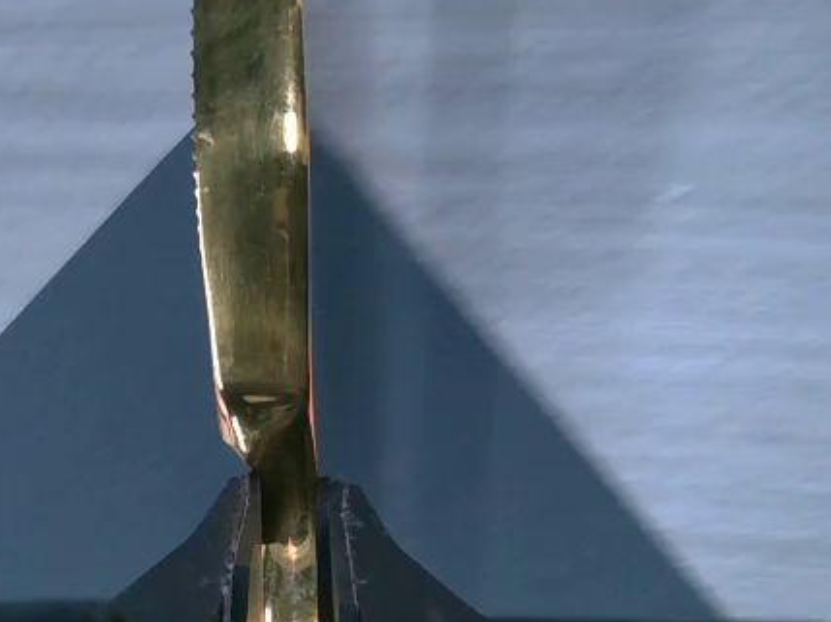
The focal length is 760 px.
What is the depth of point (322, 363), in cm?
20.5
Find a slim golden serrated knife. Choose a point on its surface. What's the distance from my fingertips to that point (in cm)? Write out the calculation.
Where the fingertips would meet: pixel (300, 503), depth: about 14.9 cm
Slim golden serrated knife: pixel (248, 4), depth: about 11.1 cm
Ahead = object depth - fingertip depth = 11.1 - 14.9 = -3.8 cm
Right of the fingertips: about -0.7 cm
Down from the fingertips: about -7.8 cm
Distance = sqrt(ahead^2 + right^2 + down^2) = sqrt((-3.8)^2 + (-0.7)^2 + (-7.8)^2) = 8.7 cm
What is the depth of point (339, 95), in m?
0.178
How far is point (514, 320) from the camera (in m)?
0.191
